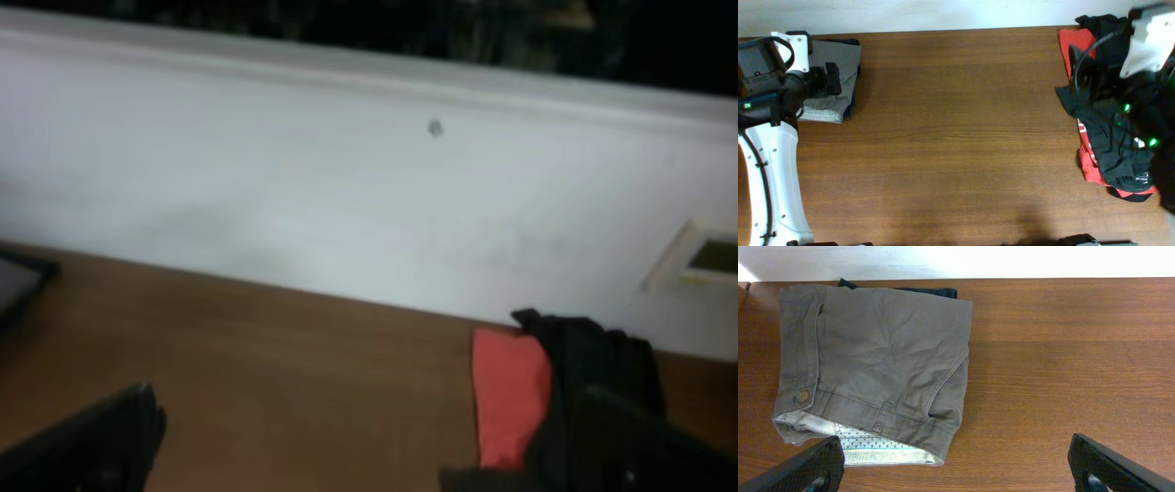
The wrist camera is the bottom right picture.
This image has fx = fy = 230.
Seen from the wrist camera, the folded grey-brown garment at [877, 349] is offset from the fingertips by 12.1 centimetres to the left.
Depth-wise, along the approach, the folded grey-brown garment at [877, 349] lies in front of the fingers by 25.5 centimetres.
